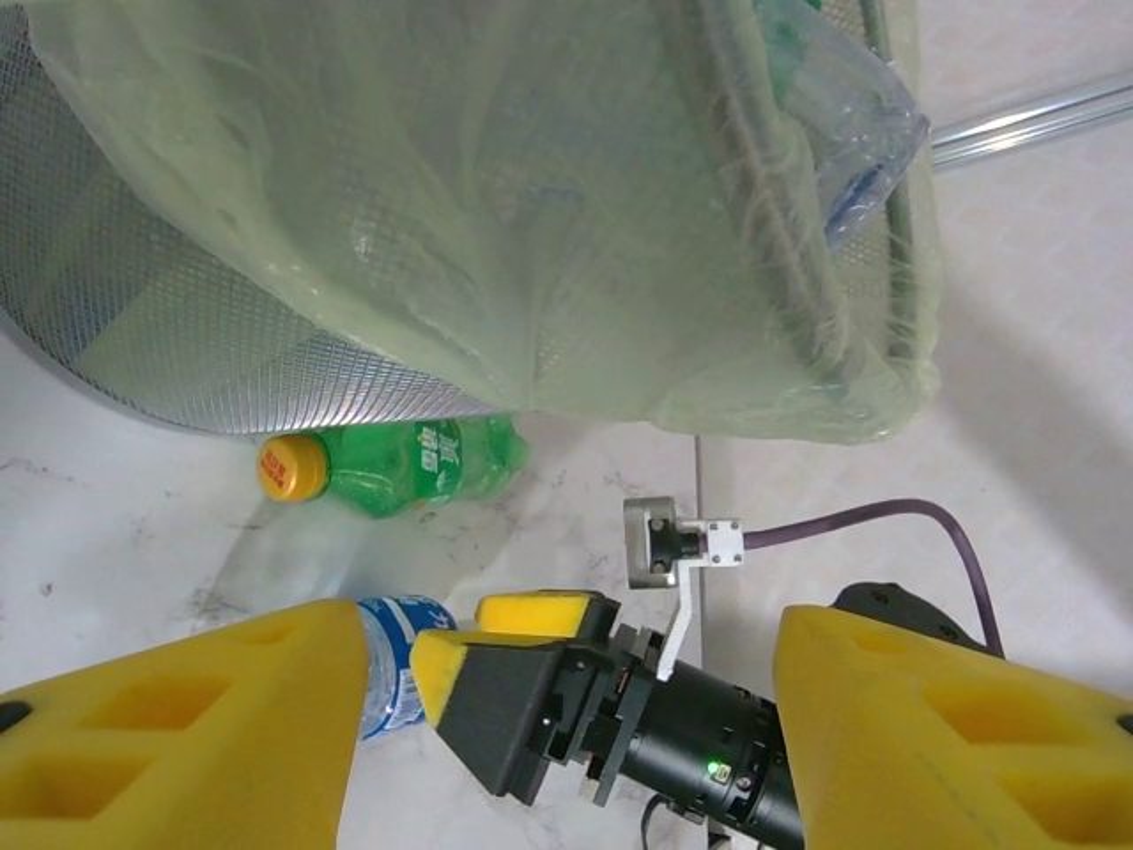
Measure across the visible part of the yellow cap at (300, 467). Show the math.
True size ≈ 3.1 cm
Edges: (257, 467), (326, 467)
Size in the image = 326 - 257 = 69 px
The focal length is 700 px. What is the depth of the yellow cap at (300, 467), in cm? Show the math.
Distance = focal length · true size / size in the image = 700 · 3.1 / 69 = 31.4 cm
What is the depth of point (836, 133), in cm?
14.2
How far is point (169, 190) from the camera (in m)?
0.15
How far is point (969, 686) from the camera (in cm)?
6.9
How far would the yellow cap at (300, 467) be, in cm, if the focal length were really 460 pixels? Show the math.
Distance = focal length · true size / size in the image = 460 · 3.1 / 69 = 20.7 cm
